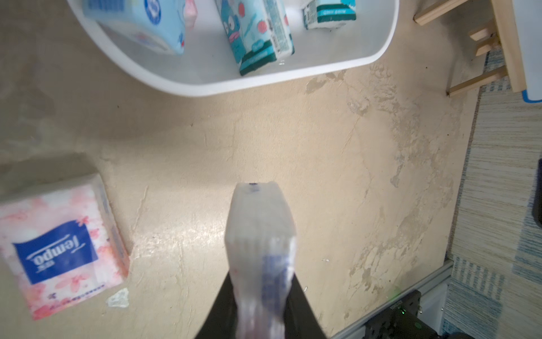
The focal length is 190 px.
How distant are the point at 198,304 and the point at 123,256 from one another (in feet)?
0.310

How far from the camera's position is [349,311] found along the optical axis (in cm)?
33.6

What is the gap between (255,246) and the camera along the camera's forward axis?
7.0 cm

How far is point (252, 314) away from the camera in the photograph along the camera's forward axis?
0.238ft

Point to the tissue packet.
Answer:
(259, 223)

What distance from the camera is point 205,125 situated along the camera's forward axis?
0.569ft

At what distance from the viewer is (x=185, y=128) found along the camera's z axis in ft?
0.544

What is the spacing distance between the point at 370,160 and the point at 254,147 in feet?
0.667

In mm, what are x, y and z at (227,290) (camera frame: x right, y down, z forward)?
(-14, 46, 74)

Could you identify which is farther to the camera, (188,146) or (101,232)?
(188,146)

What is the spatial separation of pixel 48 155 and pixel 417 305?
2.262ft

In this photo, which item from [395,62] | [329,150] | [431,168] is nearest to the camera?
[329,150]

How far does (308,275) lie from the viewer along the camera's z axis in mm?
270

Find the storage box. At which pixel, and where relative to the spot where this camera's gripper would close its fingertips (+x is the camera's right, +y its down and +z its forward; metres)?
(205, 85), offset (-0.032, -0.092, 0.012)

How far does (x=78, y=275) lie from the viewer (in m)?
0.121

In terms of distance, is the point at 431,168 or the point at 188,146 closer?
the point at 188,146

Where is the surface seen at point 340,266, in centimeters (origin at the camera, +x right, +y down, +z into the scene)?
(12.6, 15.3, 30.3)

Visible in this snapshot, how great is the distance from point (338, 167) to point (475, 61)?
450mm

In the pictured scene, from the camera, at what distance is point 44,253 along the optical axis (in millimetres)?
112
